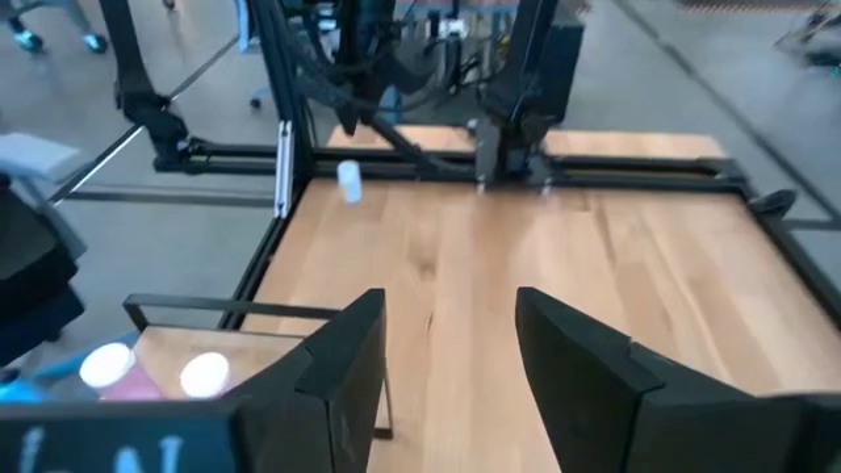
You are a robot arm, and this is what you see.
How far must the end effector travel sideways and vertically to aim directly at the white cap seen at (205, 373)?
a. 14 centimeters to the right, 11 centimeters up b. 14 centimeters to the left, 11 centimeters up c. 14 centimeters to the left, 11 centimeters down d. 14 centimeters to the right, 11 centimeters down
c
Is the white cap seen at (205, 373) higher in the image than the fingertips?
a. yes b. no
b
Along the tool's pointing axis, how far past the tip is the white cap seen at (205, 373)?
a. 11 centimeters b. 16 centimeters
a
